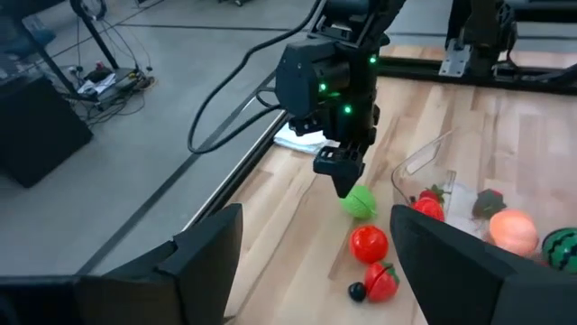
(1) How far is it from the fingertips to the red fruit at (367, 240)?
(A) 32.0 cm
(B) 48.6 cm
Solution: (A) 32.0 cm
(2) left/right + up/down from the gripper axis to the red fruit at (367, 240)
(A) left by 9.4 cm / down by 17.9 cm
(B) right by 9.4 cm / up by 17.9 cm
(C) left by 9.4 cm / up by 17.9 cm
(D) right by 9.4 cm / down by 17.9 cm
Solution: (D) right by 9.4 cm / down by 17.9 cm
